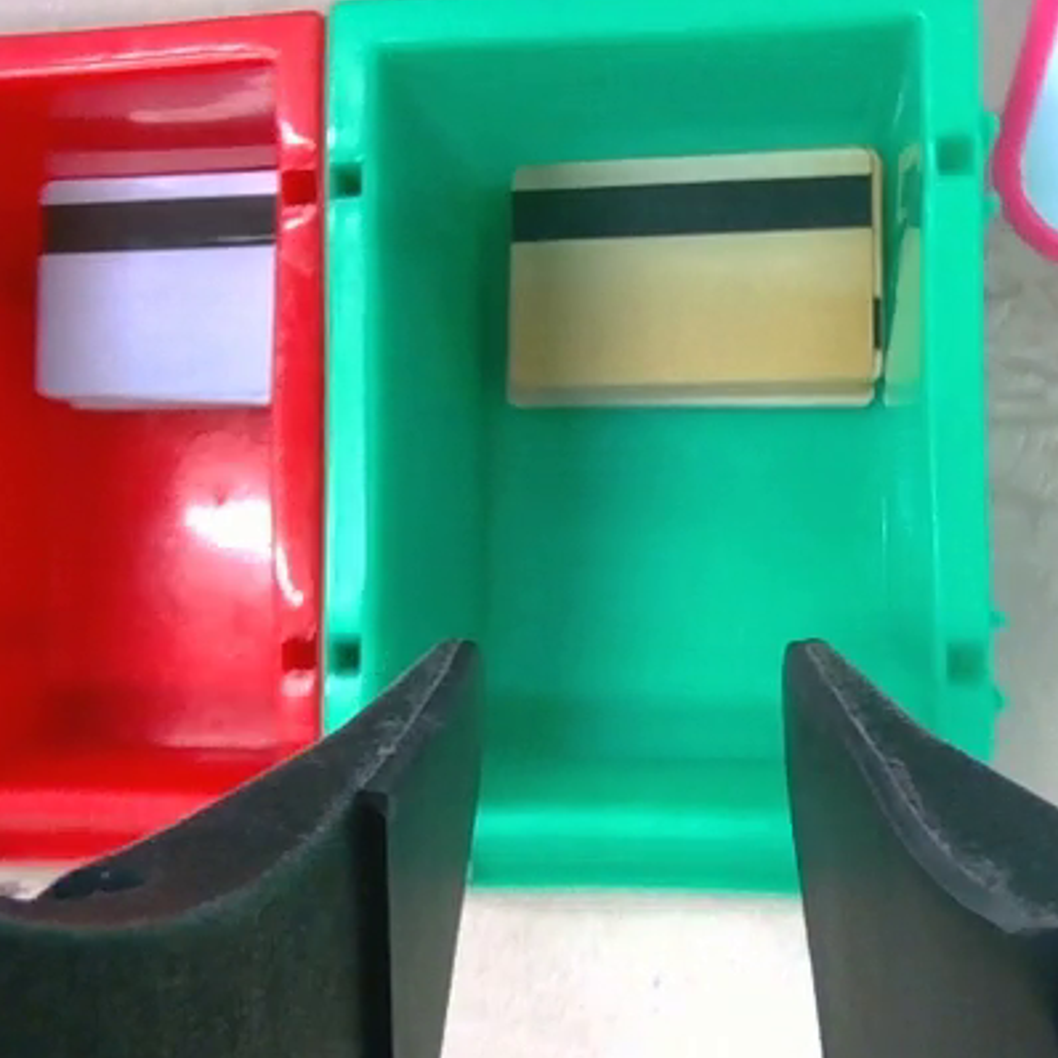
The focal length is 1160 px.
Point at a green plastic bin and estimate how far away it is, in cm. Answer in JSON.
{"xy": [634, 540], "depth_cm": 28.3}
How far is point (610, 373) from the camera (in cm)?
27.4
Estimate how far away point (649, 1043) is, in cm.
28.5
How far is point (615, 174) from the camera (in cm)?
27.2
